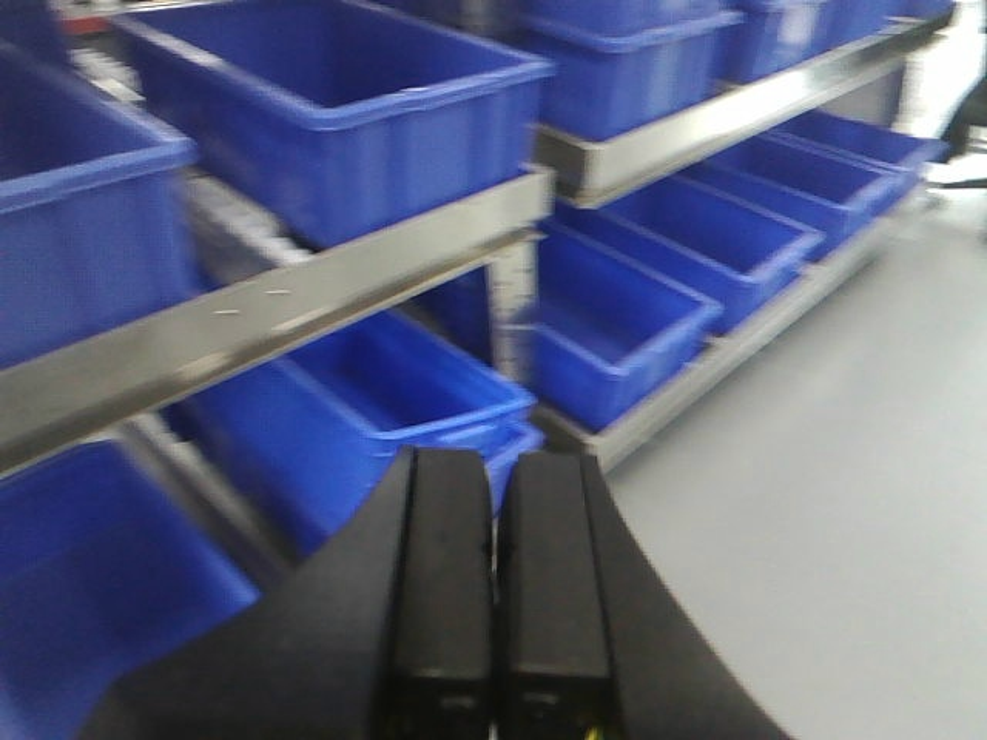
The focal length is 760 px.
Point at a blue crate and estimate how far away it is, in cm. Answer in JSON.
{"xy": [355, 116], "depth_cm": 76.6}
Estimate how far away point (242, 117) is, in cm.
88.8
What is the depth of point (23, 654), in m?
0.916
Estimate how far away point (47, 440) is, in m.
0.674
